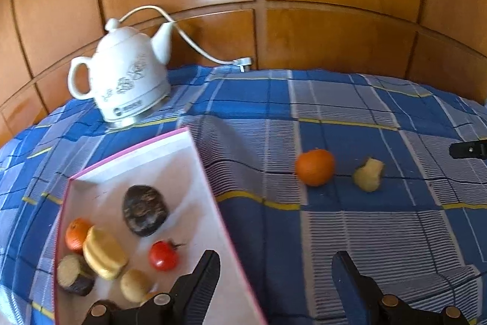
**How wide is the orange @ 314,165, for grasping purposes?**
about 4.1 centimetres

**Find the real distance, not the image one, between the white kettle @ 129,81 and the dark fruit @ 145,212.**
about 25.2 centimetres

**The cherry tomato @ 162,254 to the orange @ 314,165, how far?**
about 16.1 centimetres

